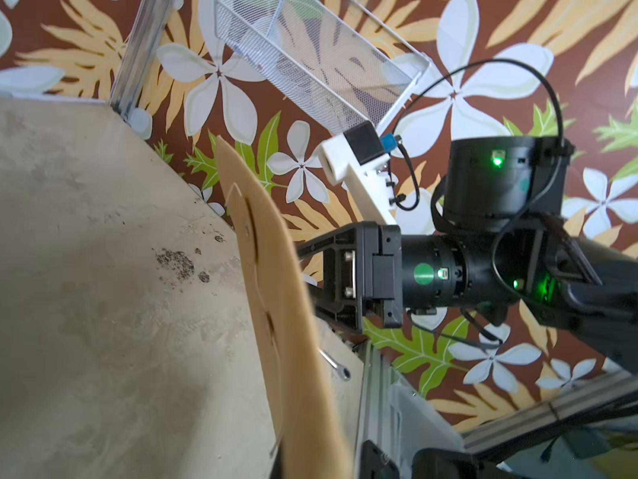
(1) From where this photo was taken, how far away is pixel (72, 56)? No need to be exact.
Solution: About 42 centimeters
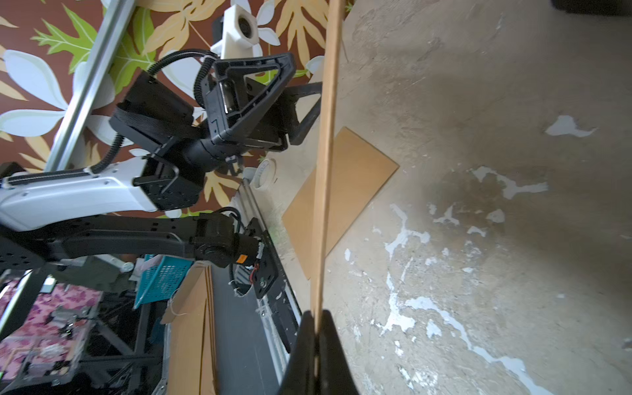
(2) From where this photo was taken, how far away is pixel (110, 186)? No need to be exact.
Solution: About 28 centimeters
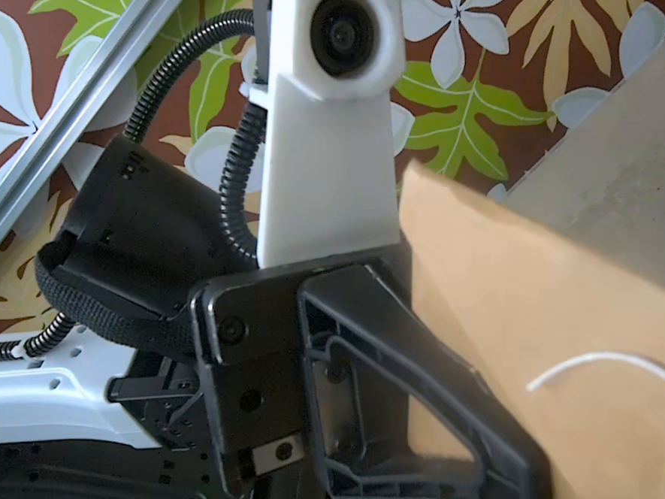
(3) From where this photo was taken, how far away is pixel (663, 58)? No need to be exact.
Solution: About 54 centimeters
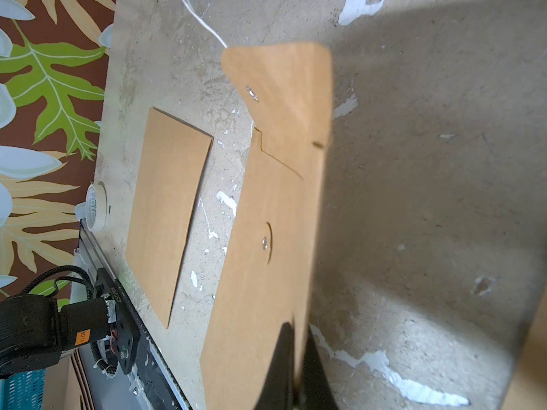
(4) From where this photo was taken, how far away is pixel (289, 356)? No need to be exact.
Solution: About 7 centimeters
